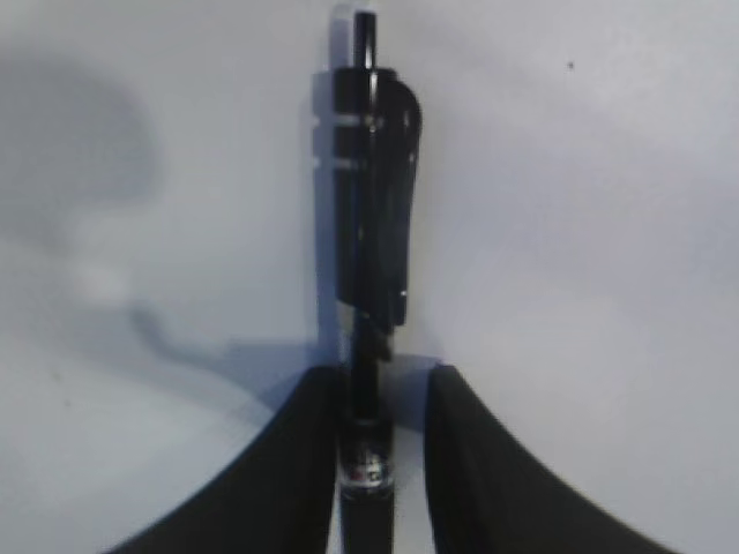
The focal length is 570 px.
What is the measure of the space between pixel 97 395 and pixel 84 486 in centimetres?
2.2

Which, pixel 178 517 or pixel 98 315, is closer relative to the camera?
pixel 178 517

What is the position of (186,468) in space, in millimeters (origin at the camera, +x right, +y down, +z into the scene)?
(-39, 44, 121)

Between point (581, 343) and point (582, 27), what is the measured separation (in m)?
0.062

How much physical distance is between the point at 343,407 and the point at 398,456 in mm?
24

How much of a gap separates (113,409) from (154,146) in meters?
0.054

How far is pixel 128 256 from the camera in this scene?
0.108 m

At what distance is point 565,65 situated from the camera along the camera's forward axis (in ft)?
0.343

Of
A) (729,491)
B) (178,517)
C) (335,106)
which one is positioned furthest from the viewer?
(729,491)

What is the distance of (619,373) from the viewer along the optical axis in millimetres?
123

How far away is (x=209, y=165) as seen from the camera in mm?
104

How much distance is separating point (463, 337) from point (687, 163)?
2.17 inches

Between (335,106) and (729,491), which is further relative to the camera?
(729,491)

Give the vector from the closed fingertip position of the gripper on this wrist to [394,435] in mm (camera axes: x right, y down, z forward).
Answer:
(3, 6, 2)

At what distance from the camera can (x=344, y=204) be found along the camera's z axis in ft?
0.316

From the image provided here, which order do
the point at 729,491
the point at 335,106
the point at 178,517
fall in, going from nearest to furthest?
1. the point at 178,517
2. the point at 335,106
3. the point at 729,491

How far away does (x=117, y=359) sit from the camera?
0.113 meters

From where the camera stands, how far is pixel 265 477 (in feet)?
0.254

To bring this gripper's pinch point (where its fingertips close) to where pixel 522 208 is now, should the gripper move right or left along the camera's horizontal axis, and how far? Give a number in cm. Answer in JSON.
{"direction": "right", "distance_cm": 2.7}

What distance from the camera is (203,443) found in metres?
0.120

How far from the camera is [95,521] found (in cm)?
12.3

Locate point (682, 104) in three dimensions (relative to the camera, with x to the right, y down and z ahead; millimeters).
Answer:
(59, -29, 108)

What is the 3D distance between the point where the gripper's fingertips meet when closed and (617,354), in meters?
0.051

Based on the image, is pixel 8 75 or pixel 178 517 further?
pixel 8 75

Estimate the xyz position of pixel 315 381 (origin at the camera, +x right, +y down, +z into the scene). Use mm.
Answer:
(-10, 24, 108)

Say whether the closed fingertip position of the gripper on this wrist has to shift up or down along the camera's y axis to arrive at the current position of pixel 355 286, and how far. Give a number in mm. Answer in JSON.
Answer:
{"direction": "up", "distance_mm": 27}
